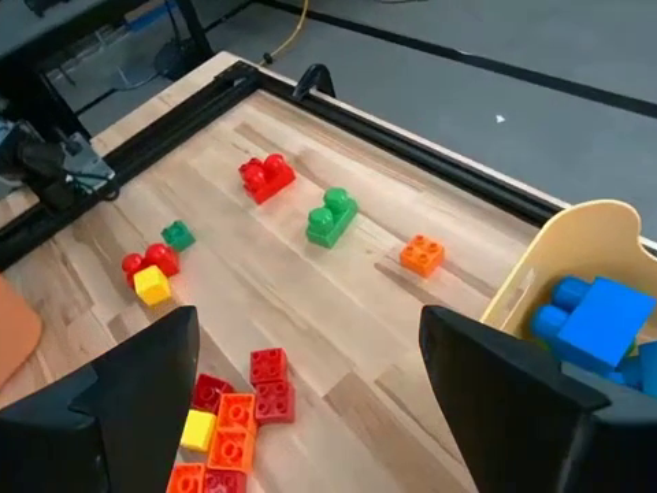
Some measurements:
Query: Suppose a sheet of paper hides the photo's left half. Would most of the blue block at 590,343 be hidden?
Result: no
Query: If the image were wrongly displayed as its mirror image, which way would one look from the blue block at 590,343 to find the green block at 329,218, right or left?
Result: right
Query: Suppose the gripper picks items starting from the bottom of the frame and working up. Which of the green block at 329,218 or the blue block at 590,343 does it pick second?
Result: the green block
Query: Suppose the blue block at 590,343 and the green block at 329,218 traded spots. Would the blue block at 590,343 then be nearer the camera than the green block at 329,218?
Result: no
